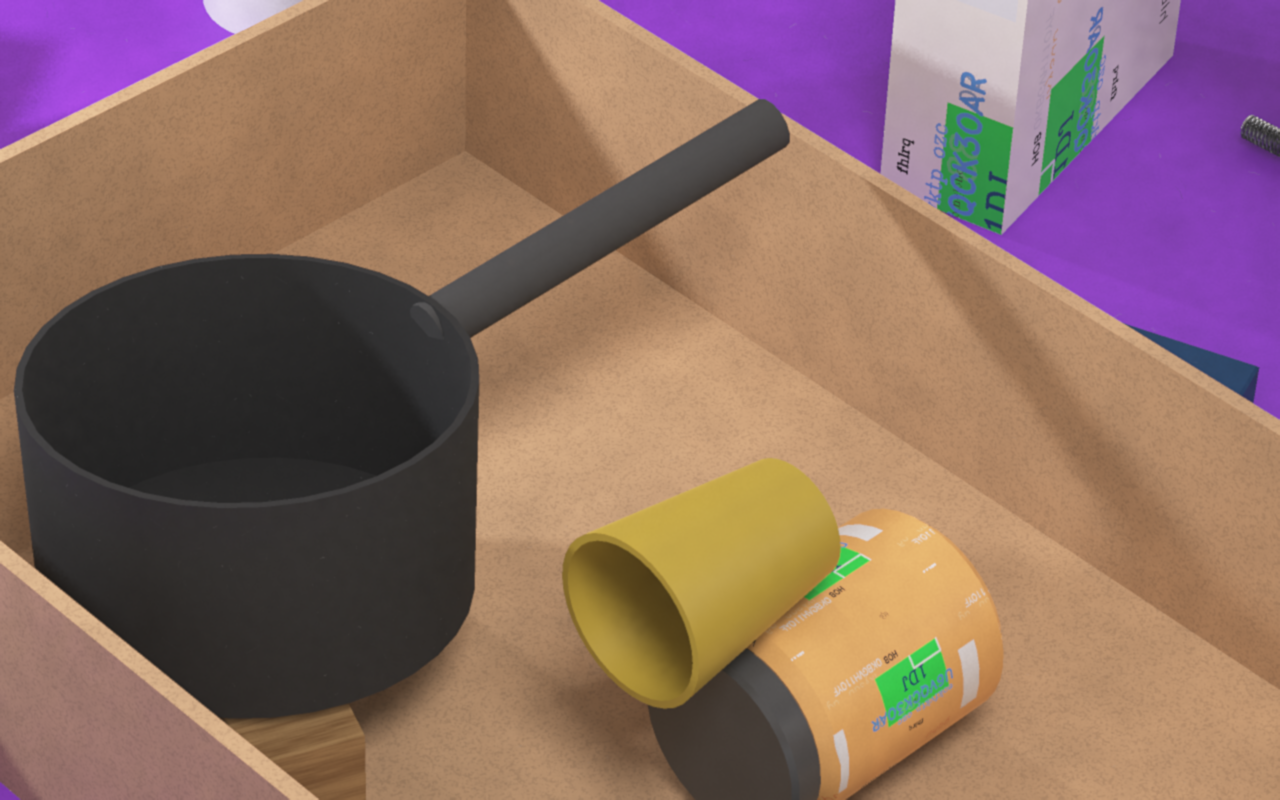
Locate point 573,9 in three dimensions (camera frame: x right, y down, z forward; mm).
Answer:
(-28, -165, 1715)

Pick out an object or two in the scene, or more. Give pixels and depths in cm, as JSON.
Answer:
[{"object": "jar", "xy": [844, 673], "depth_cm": 146.2}, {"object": "pot", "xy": [292, 423], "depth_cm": 159.3}]

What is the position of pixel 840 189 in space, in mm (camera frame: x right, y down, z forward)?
(81, -85, 1636)

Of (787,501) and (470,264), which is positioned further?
(470,264)

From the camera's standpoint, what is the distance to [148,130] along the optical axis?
1664 mm

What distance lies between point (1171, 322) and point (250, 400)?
0.42m

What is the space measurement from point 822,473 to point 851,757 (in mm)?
220

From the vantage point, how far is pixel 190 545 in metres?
1.43

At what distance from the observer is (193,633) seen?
4.754 ft

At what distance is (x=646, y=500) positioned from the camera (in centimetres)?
164.5

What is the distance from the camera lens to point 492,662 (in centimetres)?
156.9

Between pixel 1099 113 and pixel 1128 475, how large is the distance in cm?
30.7

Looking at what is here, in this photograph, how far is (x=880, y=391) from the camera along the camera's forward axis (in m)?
1.68

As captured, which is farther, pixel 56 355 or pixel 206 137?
pixel 206 137

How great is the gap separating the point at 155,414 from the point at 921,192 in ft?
1.31

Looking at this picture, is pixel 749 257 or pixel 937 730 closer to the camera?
pixel 937 730

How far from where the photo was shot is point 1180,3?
193.7 centimetres

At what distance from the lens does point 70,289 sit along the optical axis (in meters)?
1.68
